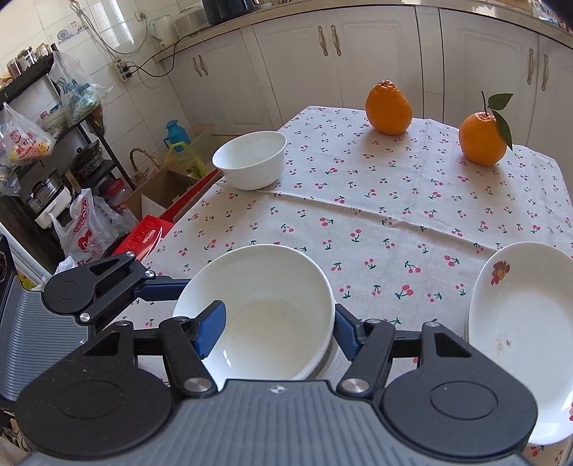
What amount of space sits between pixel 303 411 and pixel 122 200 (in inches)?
60.85

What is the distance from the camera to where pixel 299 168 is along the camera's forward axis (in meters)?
0.398

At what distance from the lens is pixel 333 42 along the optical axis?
0.847 meters

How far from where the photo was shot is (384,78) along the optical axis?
33.94 inches

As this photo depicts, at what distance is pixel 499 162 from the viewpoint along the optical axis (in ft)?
0.994

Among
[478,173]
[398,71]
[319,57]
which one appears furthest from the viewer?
[319,57]

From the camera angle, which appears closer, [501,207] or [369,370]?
[369,370]

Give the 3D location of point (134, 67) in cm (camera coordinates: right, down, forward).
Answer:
(-91.6, -114.2, 124.7)

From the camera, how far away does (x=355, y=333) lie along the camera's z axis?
0.322ft

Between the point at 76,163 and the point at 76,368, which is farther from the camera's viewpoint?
the point at 76,163

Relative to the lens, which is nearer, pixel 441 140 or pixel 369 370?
pixel 369 370

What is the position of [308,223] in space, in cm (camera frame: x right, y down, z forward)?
(3.8, -2.8, 32.1)

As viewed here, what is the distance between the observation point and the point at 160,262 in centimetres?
34.3

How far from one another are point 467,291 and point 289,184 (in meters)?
0.272

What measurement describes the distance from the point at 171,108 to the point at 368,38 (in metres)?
1.435

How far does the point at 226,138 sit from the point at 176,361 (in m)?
1.846

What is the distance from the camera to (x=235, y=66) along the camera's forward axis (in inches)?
47.34

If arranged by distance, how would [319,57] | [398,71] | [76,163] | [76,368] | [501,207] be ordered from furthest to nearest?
[76,163], [319,57], [398,71], [501,207], [76,368]

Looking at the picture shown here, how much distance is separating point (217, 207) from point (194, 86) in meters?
1.554

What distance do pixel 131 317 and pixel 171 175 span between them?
3.036 feet

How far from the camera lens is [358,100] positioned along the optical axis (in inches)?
39.97

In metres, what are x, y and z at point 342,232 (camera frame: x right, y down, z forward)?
(0.075, -0.016, 0.298)

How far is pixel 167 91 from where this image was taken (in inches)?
61.03
